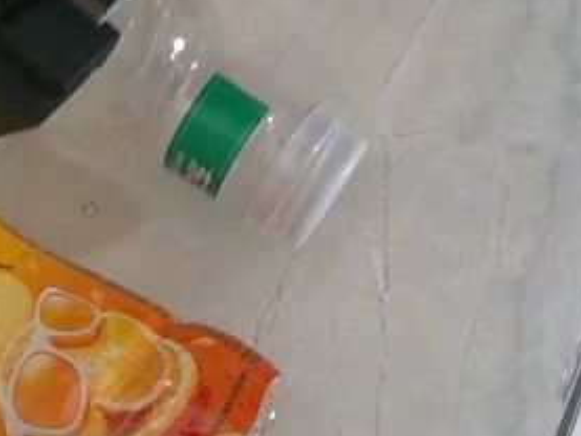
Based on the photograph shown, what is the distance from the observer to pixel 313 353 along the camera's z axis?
0.270 metres

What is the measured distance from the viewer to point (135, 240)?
0.903 feet

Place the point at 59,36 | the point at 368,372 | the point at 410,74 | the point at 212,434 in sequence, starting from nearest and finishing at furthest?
the point at 59,36, the point at 212,434, the point at 368,372, the point at 410,74

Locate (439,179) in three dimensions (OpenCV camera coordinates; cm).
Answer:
(5.0, -1.4, 28.9)

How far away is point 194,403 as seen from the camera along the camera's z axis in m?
0.201

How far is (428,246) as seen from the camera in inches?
11.12

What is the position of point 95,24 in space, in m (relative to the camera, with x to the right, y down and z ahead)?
(-0.042, -0.042, 0.172)

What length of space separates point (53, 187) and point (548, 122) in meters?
0.173

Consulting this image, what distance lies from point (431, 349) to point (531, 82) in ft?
0.337

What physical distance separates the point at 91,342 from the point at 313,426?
87mm

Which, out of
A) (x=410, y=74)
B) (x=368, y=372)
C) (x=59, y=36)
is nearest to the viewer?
(x=59, y=36)

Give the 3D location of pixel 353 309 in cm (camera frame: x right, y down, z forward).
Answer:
(1.9, 2.9, 27.5)

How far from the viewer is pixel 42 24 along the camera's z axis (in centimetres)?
16.8

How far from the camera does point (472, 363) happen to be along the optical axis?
0.273 m

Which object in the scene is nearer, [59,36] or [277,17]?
[59,36]

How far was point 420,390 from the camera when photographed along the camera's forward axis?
269 mm

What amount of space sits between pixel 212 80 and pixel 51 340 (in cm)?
8.2

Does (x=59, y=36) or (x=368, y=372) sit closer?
(x=59, y=36)

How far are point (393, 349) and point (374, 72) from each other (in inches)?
3.82

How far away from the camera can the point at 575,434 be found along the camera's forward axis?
0.270 metres

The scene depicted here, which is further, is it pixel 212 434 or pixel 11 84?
pixel 212 434

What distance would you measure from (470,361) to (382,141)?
3.03 inches

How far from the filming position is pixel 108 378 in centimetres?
20.1
